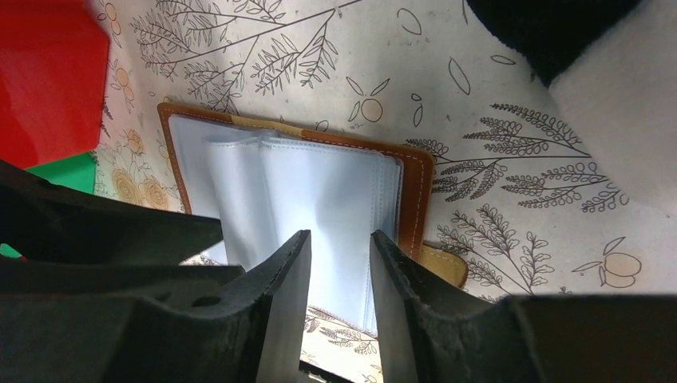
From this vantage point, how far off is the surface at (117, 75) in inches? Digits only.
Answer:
8.5
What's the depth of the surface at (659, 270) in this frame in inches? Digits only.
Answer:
4.1
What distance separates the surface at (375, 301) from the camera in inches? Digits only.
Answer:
4.9
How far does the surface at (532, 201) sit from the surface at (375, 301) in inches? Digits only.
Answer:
2.5
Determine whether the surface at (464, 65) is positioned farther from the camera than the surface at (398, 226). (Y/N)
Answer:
N
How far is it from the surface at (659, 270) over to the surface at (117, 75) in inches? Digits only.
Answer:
11.1
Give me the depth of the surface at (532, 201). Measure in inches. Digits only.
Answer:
4.6
